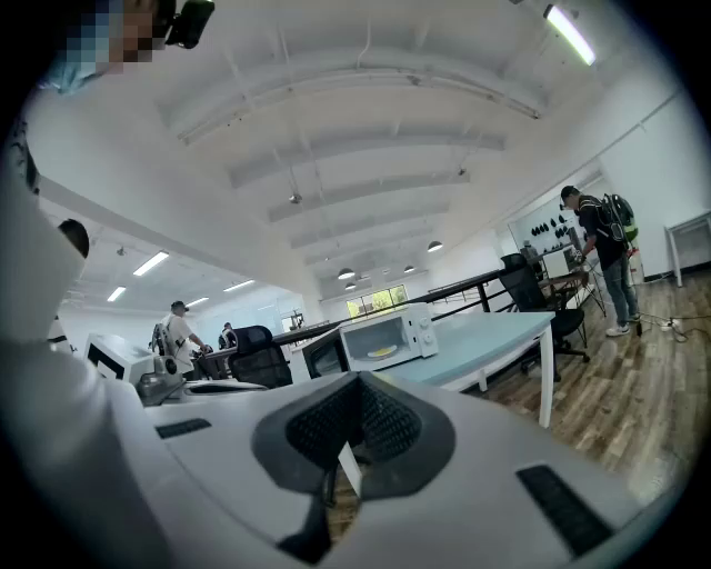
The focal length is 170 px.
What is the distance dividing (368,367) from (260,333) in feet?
2.623

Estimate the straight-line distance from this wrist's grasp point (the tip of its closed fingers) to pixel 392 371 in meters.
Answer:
0.681

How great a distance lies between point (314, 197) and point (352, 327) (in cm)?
357.2

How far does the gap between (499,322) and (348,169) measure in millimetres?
3441

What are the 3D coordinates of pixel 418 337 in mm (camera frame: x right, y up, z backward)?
(271, -227, -720)

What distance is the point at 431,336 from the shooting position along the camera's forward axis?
699mm

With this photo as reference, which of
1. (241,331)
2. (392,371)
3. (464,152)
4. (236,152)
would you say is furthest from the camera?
(464,152)

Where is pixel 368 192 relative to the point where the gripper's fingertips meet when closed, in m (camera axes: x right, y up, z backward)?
(0.237, 2.272, -3.512)

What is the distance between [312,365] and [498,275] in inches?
73.57

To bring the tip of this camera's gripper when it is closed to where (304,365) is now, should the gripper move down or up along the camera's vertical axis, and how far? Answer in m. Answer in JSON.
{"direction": "down", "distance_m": 0.144}

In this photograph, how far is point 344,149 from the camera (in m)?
2.370

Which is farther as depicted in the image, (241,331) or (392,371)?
(241,331)

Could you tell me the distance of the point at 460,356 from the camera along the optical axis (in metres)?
0.608

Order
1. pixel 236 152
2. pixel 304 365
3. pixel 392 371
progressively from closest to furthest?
pixel 304 365 → pixel 392 371 → pixel 236 152

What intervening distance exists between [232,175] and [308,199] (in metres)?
1.643

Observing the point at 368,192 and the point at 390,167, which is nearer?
the point at 390,167

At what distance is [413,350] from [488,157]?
4951mm

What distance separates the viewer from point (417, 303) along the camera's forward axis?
736 millimetres

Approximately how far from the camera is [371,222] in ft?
15.477

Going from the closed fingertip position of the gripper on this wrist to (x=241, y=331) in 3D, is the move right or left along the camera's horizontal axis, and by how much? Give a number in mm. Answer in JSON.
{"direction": "left", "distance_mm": 725}

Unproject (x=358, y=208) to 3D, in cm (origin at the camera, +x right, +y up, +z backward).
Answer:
(-0.5, 206.5, -413.4)

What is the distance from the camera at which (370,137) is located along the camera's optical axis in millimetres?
2280

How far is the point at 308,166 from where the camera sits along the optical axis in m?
2.513

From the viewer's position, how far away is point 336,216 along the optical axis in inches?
164.33

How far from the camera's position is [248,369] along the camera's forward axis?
82.5 cm

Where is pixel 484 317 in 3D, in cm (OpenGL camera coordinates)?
(90.4, -21.4, -102.4)

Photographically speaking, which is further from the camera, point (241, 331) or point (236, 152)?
point (236, 152)
